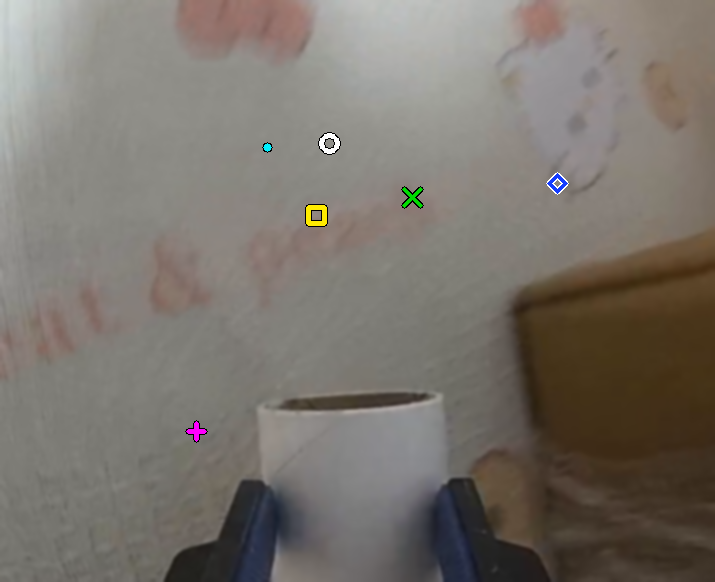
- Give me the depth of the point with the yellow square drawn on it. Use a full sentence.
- The scene depth at the point with the yellow square drawn on it is 8.2 inches.
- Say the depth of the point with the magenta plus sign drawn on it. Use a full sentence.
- The image puts the point with the magenta plus sign drawn on it at a depth of 6.8 inches.
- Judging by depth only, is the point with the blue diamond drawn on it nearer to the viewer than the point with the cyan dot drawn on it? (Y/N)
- N.
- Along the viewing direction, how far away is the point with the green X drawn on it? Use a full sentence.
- The scene depth at the point with the green X drawn on it is 9.2 inches.
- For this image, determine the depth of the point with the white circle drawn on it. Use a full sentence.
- In this image, the depth of the point with the white circle drawn on it is roughly 8.5 inches.
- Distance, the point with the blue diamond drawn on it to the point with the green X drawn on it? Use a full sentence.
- Straight-line distance, the point with the blue diamond drawn on it to the point with the green X drawn on it: 3.9 inches.
